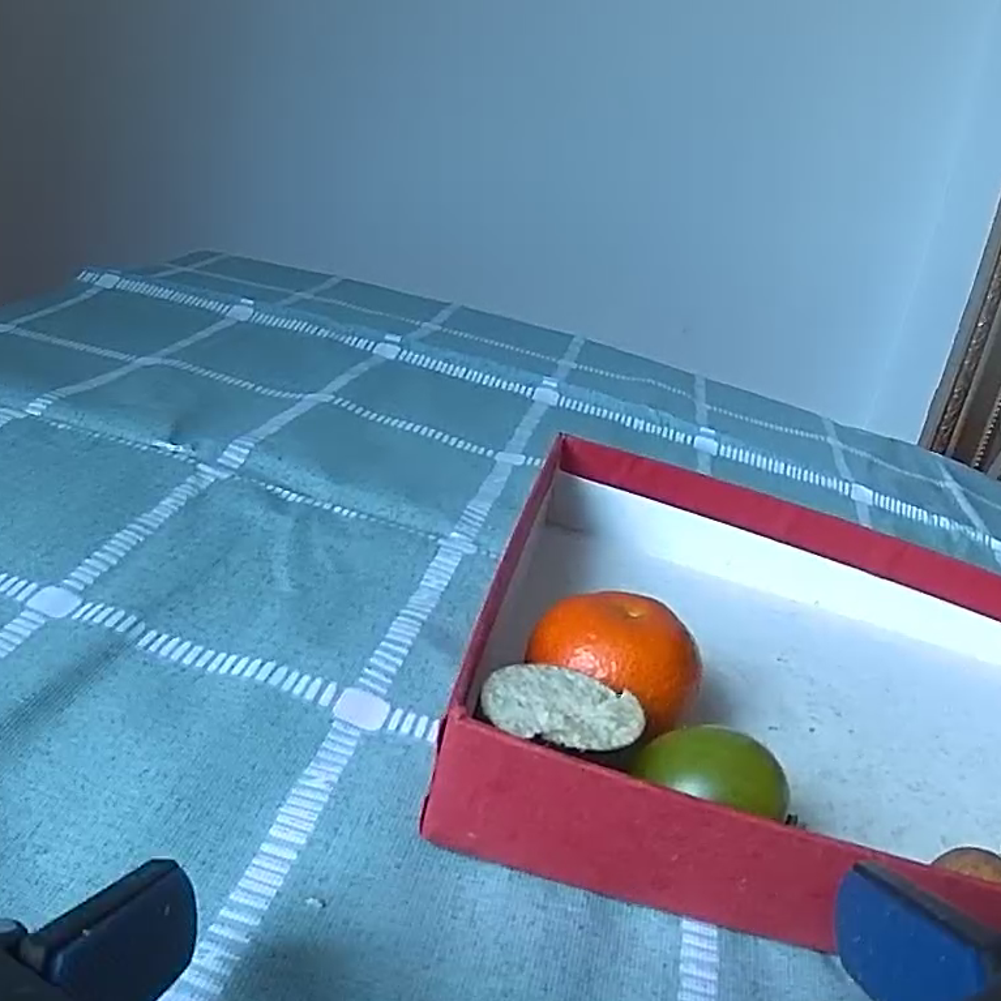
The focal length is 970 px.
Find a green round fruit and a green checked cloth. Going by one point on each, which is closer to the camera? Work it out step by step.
Green round fruit: pixel (709, 762), depth: about 19.5 cm
Green checked cloth: pixel (41, 598), depth: about 24.1 cm
Comparison: 19.5 < 24.1
Answer: green round fruit
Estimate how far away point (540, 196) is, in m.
0.794
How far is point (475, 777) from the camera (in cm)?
18.9
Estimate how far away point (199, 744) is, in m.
0.209
